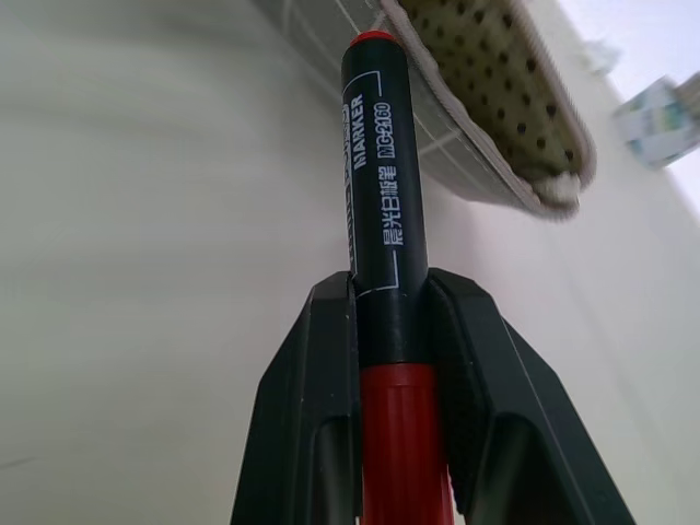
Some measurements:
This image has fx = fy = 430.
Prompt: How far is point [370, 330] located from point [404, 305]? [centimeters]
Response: 0.8 centimeters

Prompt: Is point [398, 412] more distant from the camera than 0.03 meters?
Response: yep

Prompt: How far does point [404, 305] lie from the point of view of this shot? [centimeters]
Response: 8.2 centimeters

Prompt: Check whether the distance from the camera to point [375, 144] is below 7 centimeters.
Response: nope

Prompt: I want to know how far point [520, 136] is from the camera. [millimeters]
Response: 126 millimeters

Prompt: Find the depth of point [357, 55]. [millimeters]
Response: 106 millimeters

